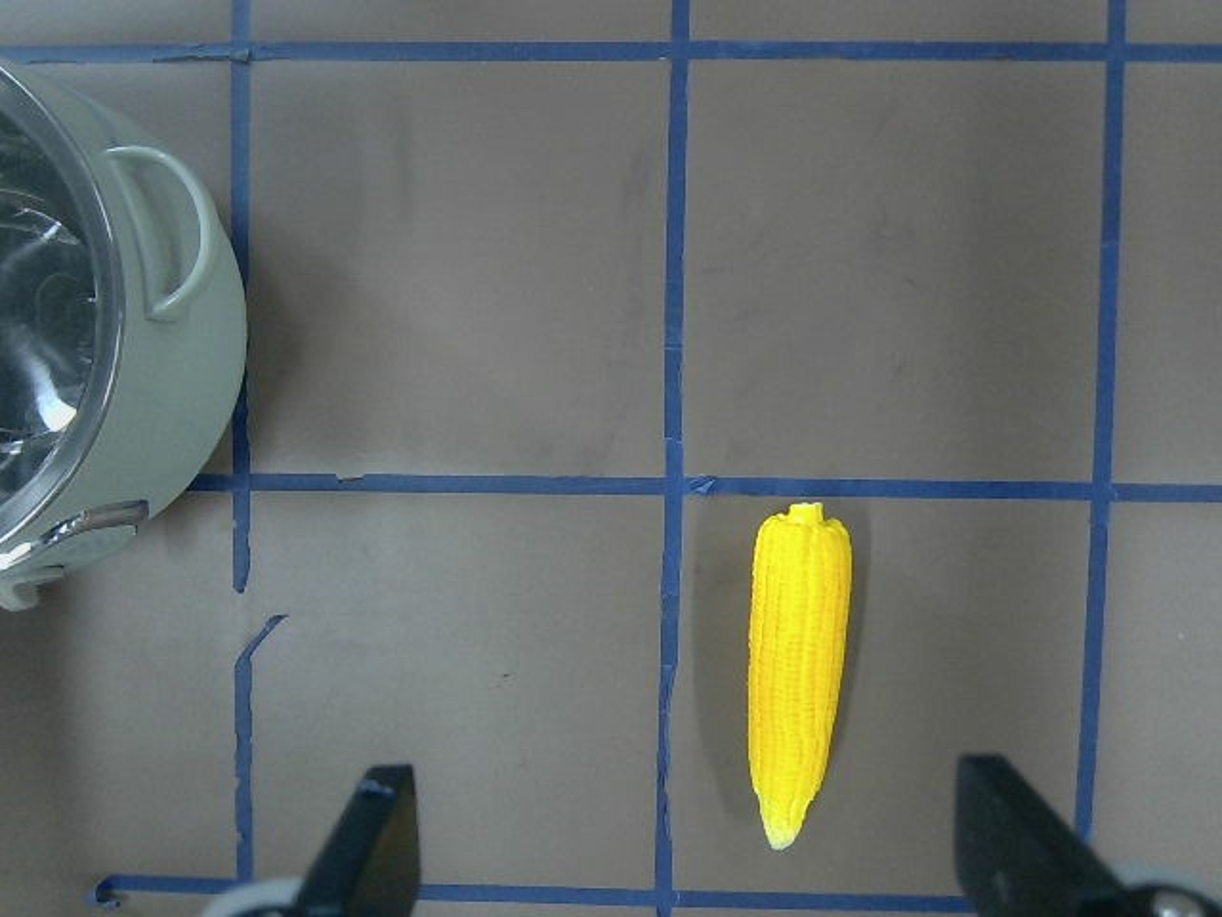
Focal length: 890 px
The estimated depth of the corn seen at x=804, y=554 from the camera is 17.8 inches.
The corn seen at x=804, y=554 measures 1.8 inches across.
Along its longest axis, the corn seen at x=804, y=554 measures 7.4 inches.
